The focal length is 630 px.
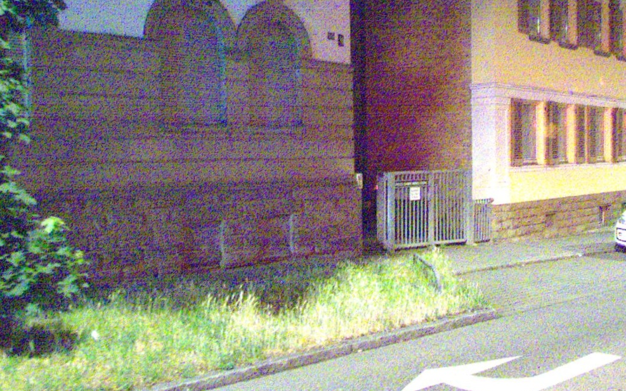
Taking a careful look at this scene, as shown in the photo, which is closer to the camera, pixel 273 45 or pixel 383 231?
pixel 273 45

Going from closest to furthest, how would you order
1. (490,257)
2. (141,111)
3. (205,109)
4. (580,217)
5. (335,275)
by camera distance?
(335,275)
(141,111)
(205,109)
(490,257)
(580,217)

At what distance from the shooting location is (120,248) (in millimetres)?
8123

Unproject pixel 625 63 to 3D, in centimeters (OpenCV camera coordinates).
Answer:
(931, -383, 1942)

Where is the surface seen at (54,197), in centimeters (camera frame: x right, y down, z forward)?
(-314, 2, 747)

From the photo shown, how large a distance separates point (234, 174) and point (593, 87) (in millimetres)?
12606

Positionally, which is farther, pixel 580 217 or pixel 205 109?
pixel 580 217

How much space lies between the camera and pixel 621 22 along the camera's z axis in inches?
744

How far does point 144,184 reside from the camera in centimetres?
836

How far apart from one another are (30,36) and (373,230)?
9457mm

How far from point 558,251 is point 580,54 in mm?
6611

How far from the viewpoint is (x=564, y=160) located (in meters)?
16.8

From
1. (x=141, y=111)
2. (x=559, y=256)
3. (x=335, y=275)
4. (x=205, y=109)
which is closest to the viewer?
(x=335, y=275)

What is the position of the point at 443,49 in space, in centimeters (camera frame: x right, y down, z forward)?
(316, -343, 1550)

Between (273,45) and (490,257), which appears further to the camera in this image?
(490,257)

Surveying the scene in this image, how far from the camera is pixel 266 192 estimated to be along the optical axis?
978cm

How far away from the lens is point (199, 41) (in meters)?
9.13

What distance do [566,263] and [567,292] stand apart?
289cm

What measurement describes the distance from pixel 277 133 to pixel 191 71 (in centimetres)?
172

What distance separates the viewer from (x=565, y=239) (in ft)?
51.2

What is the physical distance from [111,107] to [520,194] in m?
10.6

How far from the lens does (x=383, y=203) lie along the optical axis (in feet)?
40.8

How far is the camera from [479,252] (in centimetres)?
1253
